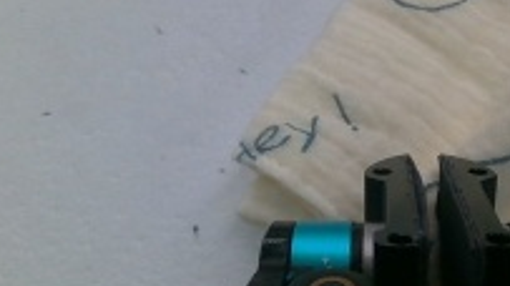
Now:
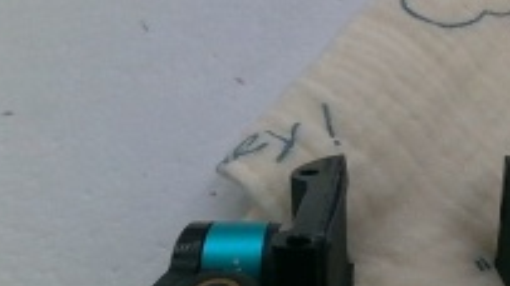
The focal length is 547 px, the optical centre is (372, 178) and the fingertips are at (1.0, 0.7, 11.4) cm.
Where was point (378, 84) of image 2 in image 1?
[379, 68]
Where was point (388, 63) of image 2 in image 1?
[386, 50]
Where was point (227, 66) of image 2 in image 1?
[231, 59]
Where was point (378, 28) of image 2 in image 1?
[371, 19]
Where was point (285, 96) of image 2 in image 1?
[292, 86]
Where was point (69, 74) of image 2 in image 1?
[96, 76]
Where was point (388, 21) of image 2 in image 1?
[379, 12]
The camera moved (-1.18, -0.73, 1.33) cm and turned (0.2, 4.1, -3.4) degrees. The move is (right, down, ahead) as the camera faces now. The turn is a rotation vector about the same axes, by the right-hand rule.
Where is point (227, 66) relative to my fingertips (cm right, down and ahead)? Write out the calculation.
Same point in image 1: (231, 59)
Lens distortion: small
Without the rotation = (231, 59) rotated by (-0.2, -4.1, 3.4) degrees = (196, 49)
Parallax in x = 196 - 227 = -31 px
Pixels from centre = 196 - 372 = -176 px
Depth = (focal length * move right - pixels from centre * move ahead) / parallax = (547 * (-1.18) - (-176) * 1.33) / (-31) = (-645.46 - (-234.08)) / (-31) = -411.38 / (-31) = 13.3 cm
Right of the camera = (x - centre x) * depth / focal length = (227 - 372) * 13.3 / 547 = -3.5 cm
Down from the camera = (y - centre y) * depth / focal length = (66 - 178) * 13.3 / 547 = -2.7 cm
Offset = (right, down, depth) - fingertips = (-3.5, -2.7, 13.3) - (1.0, 0.7, 11.4) = (-4.5, -3.4, 1.9) cm
Between the fingers? no
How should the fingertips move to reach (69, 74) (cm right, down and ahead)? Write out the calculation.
Same point in image 1: (96, 76)
Lens distortion: small
Without the rotation = (96, 76) rotated by (-0.2, -4.1, 3.4) degrees = (52, 56)
Parallax in y = 56 - 74 = -18 px
Pixels from centre = 56 - 178 = -122 px
Depth = (focal length * move down - pixels from centre * move ahead) / parallax = (547 * (-0.73) - (-122) * 1.33) / (-18) = (-399.31 - (-162.26)) / (-18) = -237.05 / (-18) = 13.2 cm
Right of the camera = (x - centre x) * depth / focal length = (69 - 372) * 13.2 / 547 = -7.3 cm
Down from the camera = (y - centre y) * depth / focal length = (74 - 178) * 13.2 / 547 = -2.5 cm
Offset = (right, down, depth) - fingertips = (-7.3, -2.5, 13.2) - (1.0, 0.7, 11.4) = (-8.3, -3.2, 1.8) cm
Between the fingers? no
